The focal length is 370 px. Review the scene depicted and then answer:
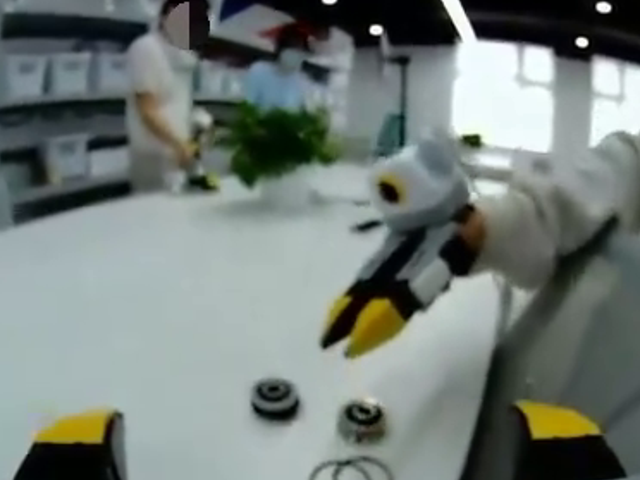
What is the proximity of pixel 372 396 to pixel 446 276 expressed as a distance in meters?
0.14

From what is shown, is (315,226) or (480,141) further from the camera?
(480,141)

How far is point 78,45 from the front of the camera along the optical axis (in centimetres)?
195.8

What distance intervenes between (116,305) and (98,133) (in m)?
2.58

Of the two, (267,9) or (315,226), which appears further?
(267,9)

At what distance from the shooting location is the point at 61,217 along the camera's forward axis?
0.91 metres

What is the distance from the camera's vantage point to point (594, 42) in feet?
11.37

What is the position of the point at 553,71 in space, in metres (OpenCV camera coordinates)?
(3.226, -2.321, 3.906)

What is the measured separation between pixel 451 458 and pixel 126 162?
9.021 ft

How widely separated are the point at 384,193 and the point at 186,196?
1.00m

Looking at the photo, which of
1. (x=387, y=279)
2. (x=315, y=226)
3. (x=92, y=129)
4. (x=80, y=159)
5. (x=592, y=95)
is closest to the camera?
(x=387, y=279)

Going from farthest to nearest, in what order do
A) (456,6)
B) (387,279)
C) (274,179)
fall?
(456,6) → (274,179) → (387,279)

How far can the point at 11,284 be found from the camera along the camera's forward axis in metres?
0.47

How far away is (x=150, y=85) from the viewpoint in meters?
1.19

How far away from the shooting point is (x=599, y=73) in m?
3.56

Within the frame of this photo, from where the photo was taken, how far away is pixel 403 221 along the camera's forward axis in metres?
0.32

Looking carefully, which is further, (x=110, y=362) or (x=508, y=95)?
(x=508, y=95)

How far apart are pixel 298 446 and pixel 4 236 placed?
97.3cm

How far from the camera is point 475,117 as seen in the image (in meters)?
4.50

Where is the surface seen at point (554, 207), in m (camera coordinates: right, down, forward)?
(0.239, -0.034, 0.317)

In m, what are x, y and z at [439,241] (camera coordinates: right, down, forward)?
(0.093, 0.001, 0.275)

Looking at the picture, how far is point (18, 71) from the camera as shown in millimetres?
1341

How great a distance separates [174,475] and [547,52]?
18.546 ft
